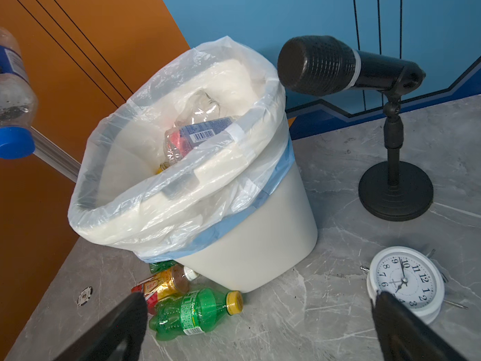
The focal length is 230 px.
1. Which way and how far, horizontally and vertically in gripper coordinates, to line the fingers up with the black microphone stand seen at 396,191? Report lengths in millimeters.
236 to the right; 117 down
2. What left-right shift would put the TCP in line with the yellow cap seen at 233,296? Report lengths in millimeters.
38 to the left
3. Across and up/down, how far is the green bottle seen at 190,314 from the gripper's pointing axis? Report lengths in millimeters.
106 to the left; 266 down
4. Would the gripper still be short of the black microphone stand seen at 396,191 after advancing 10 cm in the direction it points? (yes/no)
Yes
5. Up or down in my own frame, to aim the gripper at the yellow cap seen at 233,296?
down
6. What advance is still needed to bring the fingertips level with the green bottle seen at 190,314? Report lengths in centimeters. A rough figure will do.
17
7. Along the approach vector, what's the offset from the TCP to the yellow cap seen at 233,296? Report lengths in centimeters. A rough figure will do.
19
